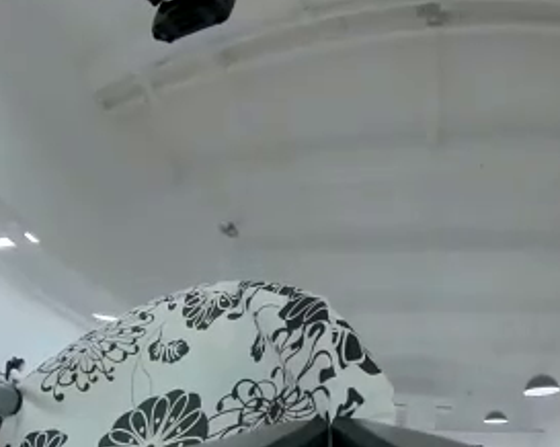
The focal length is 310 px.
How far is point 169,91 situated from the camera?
2.622m

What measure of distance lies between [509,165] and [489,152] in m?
0.252

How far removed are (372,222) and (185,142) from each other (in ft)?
7.203

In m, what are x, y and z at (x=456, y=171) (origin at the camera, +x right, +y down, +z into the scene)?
(1.606, -0.524, 2.577)

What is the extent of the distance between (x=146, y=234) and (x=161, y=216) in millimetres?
266

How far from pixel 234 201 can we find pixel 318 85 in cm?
181.9

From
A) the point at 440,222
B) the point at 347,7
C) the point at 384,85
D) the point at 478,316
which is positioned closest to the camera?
the point at 347,7

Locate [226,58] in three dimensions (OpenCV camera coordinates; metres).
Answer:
(-0.430, -1.266, 2.305)

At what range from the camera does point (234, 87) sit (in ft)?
8.478

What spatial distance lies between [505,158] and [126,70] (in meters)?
3.385

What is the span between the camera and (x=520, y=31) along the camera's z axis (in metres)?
1.480

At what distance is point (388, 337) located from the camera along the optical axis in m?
5.251

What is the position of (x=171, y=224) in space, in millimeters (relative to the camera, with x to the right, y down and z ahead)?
(-1297, -3, 3691)

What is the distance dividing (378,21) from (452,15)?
0.472m

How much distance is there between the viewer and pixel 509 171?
2.354 m

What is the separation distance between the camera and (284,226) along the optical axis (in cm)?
389.4

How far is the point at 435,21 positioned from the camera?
1.670 metres

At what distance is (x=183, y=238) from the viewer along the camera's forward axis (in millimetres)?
3838

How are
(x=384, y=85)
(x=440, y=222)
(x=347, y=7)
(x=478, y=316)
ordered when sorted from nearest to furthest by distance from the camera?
(x=347, y=7) < (x=384, y=85) < (x=440, y=222) < (x=478, y=316)

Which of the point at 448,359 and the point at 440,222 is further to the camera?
the point at 448,359

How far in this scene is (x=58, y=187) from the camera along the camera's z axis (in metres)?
2.737

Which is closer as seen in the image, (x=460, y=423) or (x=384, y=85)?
(x=384, y=85)

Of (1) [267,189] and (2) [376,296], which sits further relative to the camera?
(2) [376,296]
